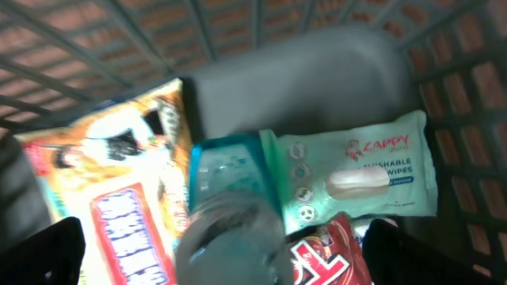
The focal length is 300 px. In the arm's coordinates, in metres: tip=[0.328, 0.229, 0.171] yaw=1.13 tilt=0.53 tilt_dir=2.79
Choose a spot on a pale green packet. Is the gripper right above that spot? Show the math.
Pale green packet: at (387, 145)
Spot straight below the gripper: (227, 189)
Error right in the image ≈ 0.113 m
Error up in the image ≈ 0.032 m
Image right, in the arm's axes = (cos(yaw), sin(yaw)) = (cos(1.13), sin(1.13)) = (0.427, 0.904)
Image up, in the arm's axes = (-sin(yaw), cos(yaw)) = (-0.904, 0.427)
Move = error right · image right + error up · image up = 0.113 · (0.427, 0.904) + 0.032 · (-0.904, 0.427) = (0.019, 0.116) m
Goal = tip + move = (0.328, 0.229) + (0.019, 0.116) = (0.347, 0.345) m
Distance to move = √(0.019² + 0.116²) = 0.118 m
Lined up (within 0.02 m)? 0.118 ≥ 0.02, so no
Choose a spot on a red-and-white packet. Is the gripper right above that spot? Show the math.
Red-and-white packet: at (331, 271)
Spot straight below the gripper: (227, 189)
Error right in the image ≈ 0.072 m
Error up in the image ≈ -0.054 m
Image right, in the arm's axes = (cos(yaw), sin(yaw)) = (cos(1.13), sin(1.13)) = (0.427, 0.904)
Image up, in the arm's axes = (-sin(yaw), cos(yaw)) = (-0.904, 0.427)
Move = error right · image right + error up · image up = 0.072 · (0.427, 0.904) + (-0.054) · (-0.904, 0.427) = (0.080, 0.042) m
Goal = tip + move = (0.328, 0.229) + (0.080, 0.042) = (0.408, 0.271) m
Distance to move = √(0.080² + 0.042²) = 0.090 m
Lined up (within 0.02 m)? 0.090 ≥ 0.02, so no
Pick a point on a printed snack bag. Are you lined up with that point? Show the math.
Printed snack bag: at (109, 162)
Spot straight below the gripper: (227, 189)
Error right in the image ≈ -0.086 m
Error up in the image ≈ 0.018 m
Image right, in the arm's axes = (cos(yaw), sin(yaw)) = (cos(1.13), sin(1.13)) = (0.427, 0.904)
Image up, in the arm's axes = (-sin(yaw), cos(yaw)) = (-0.904, 0.427)
Move = error right · image right + error up · image up = -0.086 · (0.427, 0.904) + 0.018 · (-0.904, 0.427) = (-0.053, -0.070) m
Goal = tip + move = (0.328, 0.229) + (-0.053, -0.070) = (0.275, 0.159) m
Distance to move = √((-0.053)² + (-0.070)²) = 0.088 m
Lined up (within 0.02 m)? 0.088 ≥ 0.02, so no
